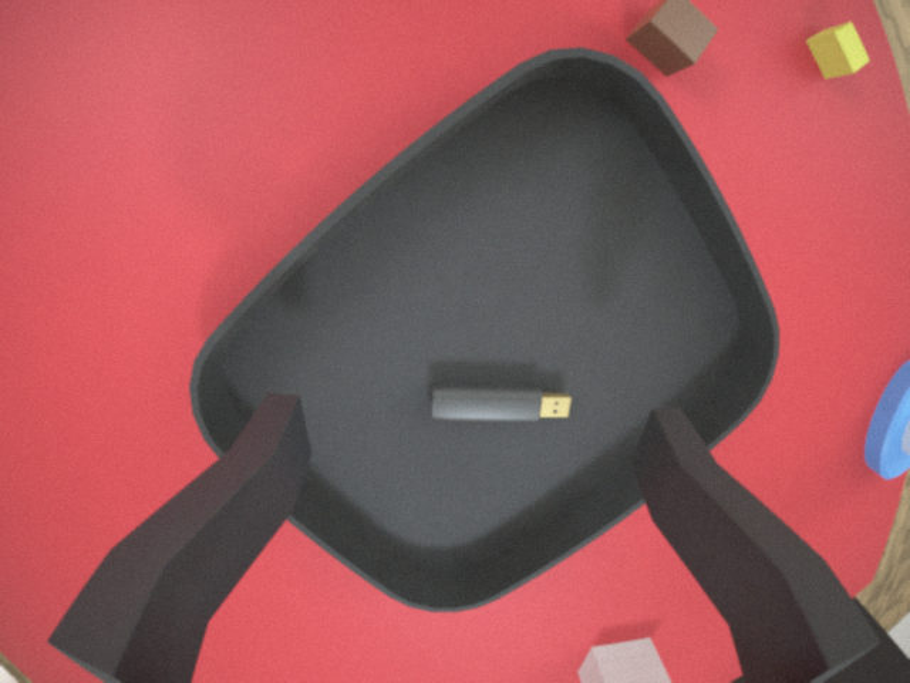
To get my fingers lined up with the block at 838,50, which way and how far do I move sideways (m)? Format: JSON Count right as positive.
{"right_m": 0.174}

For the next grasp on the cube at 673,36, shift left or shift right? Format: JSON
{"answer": "right"}

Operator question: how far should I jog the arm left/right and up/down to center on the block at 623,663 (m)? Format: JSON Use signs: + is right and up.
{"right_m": 0.104, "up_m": -0.209}

